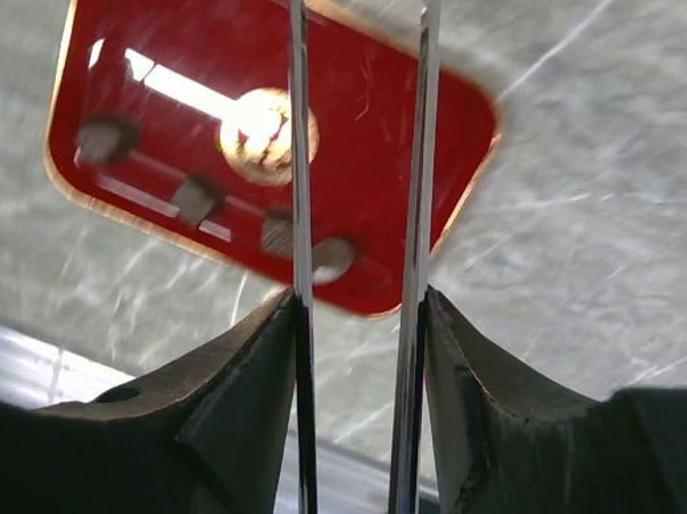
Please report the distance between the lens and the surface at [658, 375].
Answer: Approximately 36.6 centimetres.
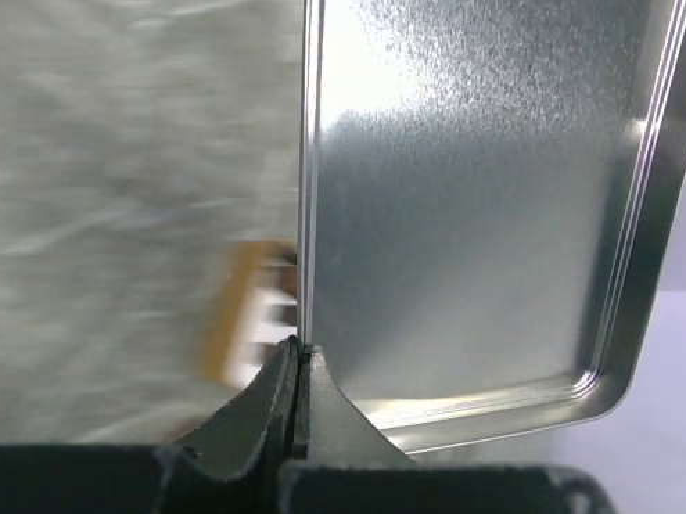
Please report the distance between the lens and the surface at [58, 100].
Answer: Approximately 34.3 centimetres.
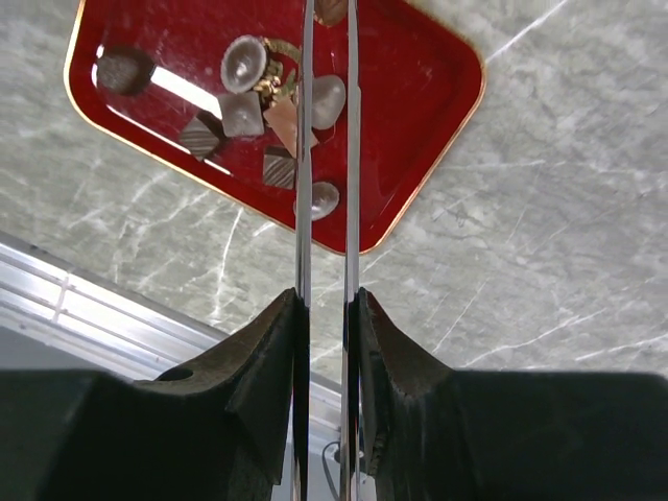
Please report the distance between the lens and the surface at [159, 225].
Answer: Approximately 32.9 centimetres.
